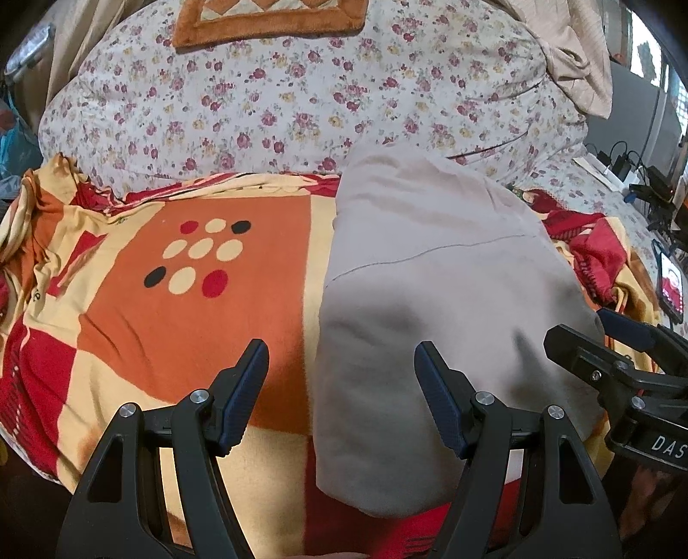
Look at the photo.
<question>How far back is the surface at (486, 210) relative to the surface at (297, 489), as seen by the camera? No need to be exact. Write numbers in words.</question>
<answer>Three inches</answer>
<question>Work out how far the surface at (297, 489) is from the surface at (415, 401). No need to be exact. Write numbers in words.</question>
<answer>Four inches</answer>
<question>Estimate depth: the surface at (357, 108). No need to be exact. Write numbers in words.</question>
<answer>Sixteen inches</answer>
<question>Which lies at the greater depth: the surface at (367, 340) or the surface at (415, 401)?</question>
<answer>The surface at (367, 340)</answer>
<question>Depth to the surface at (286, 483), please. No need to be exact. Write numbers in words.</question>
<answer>Five inches</answer>
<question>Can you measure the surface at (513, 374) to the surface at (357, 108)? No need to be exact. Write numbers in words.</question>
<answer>Eighteen inches</answer>
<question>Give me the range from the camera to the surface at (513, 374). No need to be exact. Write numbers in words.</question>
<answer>Five inches</answer>
